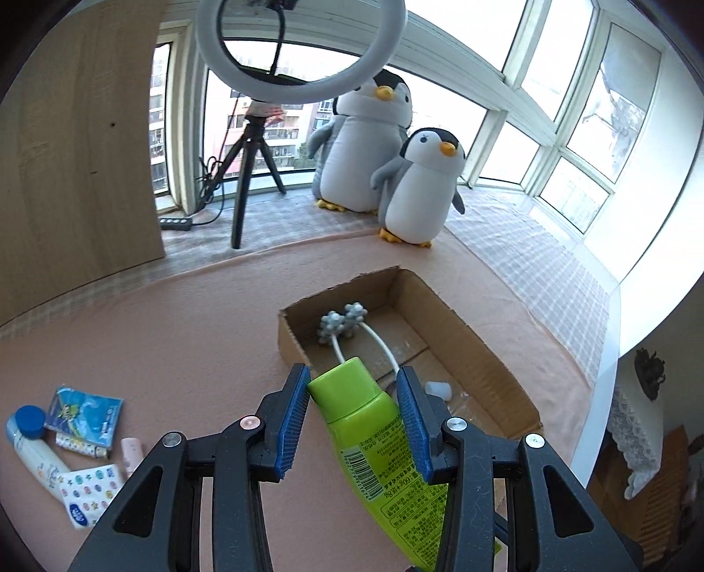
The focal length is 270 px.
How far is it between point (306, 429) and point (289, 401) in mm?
163

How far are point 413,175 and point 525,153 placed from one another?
109.5cm

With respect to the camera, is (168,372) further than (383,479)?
Yes

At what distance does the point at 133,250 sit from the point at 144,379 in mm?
189

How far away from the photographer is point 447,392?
0.269 m

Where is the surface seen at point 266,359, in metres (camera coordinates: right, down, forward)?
(-0.086, 0.060, 0.267)

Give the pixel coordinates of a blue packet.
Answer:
(84,416)

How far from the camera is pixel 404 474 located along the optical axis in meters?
0.092

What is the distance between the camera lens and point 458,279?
0.438m

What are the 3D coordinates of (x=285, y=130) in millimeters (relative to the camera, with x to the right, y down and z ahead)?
(-124, -325, 437)

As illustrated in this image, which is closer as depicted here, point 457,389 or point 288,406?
point 288,406

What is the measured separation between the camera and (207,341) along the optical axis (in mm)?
261

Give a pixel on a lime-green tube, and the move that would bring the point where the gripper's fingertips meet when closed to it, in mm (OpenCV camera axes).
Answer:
(374, 436), offset (10, 18, -33)

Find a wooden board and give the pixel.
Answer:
(75, 144)

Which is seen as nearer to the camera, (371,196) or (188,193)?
(188,193)

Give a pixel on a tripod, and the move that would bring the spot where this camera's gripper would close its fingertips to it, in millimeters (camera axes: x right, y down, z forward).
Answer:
(260,144), offset (-131, -262, 205)

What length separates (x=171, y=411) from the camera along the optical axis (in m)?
0.202

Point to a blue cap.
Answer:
[30,420]

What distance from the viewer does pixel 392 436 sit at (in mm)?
98

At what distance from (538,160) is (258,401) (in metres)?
1.573

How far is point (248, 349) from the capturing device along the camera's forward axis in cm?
26.8

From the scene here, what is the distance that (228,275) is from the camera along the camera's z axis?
32.7 cm

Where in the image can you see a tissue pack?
[90, 495]
